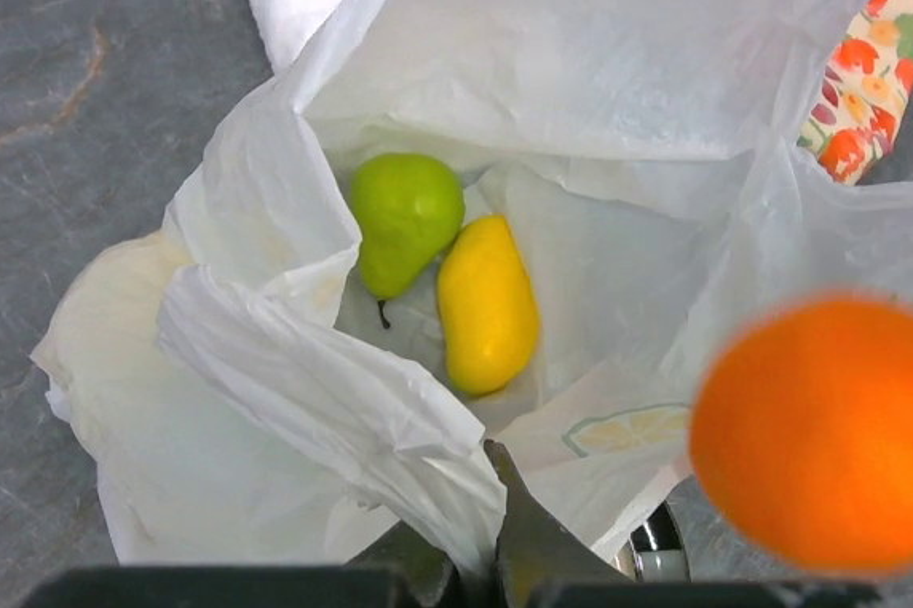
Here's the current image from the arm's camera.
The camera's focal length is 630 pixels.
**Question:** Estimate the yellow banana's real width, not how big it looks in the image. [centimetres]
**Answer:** Around 6.1 cm, I'd say.

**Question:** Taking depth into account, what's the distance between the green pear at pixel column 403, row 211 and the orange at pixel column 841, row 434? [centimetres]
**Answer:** Roughly 28.7 cm in a straight line.

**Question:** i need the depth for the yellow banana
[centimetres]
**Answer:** Looks like 38.0 cm.

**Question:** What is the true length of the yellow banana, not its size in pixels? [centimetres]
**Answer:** Estimated 11.0 cm.

